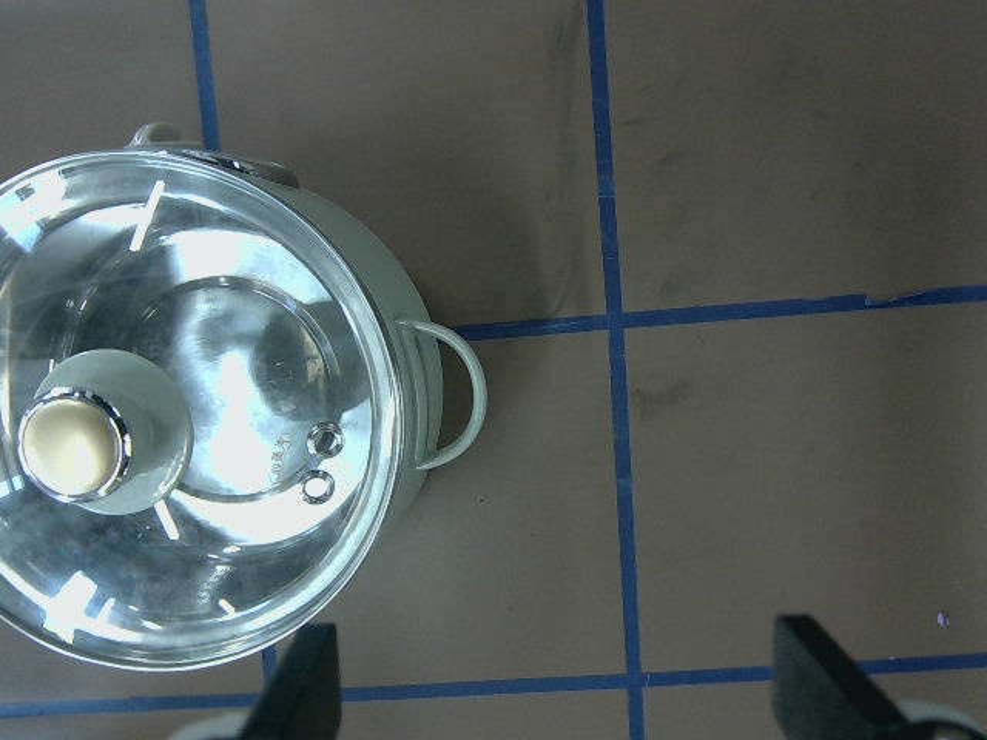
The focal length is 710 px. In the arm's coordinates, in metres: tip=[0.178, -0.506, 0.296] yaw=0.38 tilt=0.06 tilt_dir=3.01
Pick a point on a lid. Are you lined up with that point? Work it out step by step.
Lid: at (151, 255)
Going straight down, the gripper lands at: (542, 432)
Gap right in the image ≈ -0.204 m
Gap up in the image ≈ 0.109 m
Image right, in the arm's axes = (cos(yaw), sin(yaw)) = (cos(0.38), sin(0.38)) = (0.929, 0.371)
Image up, in the arm's axes = (-sin(yaw), cos(yaw)) = (-0.371, 0.929)
Move = gap right × image right + gap up × image up = -0.204 × (0.929, 0.371) + 0.109 × (-0.371, 0.929) = (-0.230, 0.026) m
Goal = tip + move = (0.178, -0.506) + (-0.230, 0.026) = (-0.052, -0.480) m
Distance to move = √((-0.230)² + 0.026²) = 0.231 m
Lined up (within 0.02 m)? 0.231 ≥ 0.02, so no
